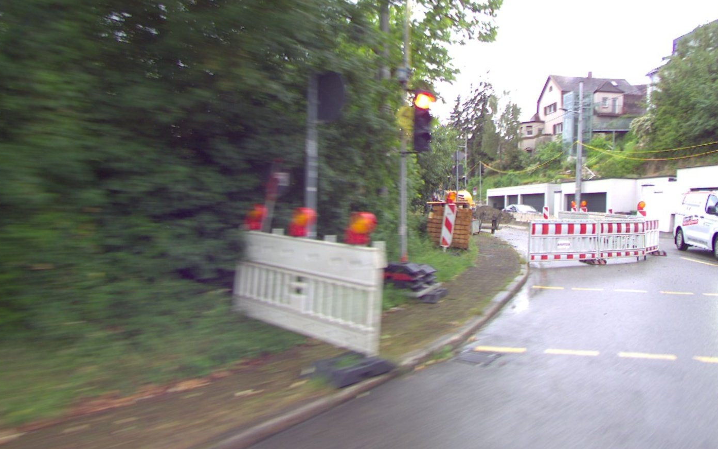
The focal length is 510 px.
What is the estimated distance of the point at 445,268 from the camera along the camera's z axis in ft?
31.6

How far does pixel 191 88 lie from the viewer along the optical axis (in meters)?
4.90

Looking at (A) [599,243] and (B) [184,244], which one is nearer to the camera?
(B) [184,244]

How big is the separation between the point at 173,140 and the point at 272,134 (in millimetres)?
1114

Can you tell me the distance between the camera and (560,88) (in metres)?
65.1

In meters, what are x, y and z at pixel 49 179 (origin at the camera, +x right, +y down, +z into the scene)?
(-2.64, -0.37, 4.33)

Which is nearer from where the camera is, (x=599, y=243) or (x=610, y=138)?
(x=599, y=243)

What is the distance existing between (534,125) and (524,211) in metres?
39.5

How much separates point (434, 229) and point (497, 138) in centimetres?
5744

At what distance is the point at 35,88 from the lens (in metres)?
4.39

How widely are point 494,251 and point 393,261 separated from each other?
266 inches

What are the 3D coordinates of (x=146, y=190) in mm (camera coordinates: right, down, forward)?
(-2166, -336, 5183)

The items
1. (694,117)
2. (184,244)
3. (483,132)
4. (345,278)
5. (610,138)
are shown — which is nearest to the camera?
(184,244)

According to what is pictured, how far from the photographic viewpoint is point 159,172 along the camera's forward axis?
4814 millimetres

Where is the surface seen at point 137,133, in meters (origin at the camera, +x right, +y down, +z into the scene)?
(-2.14, -0.85, 4.90)

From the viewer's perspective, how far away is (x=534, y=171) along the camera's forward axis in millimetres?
60552

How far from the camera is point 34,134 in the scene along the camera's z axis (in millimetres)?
4442

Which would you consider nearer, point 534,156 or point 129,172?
point 129,172

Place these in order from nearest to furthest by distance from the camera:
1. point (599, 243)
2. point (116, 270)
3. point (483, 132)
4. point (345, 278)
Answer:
point (116, 270) → point (345, 278) → point (599, 243) → point (483, 132)

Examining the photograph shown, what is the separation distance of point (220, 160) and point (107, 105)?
3.96 ft

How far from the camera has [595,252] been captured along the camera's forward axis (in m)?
12.8

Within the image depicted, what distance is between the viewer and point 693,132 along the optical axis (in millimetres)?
36480

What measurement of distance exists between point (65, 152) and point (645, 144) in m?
49.5
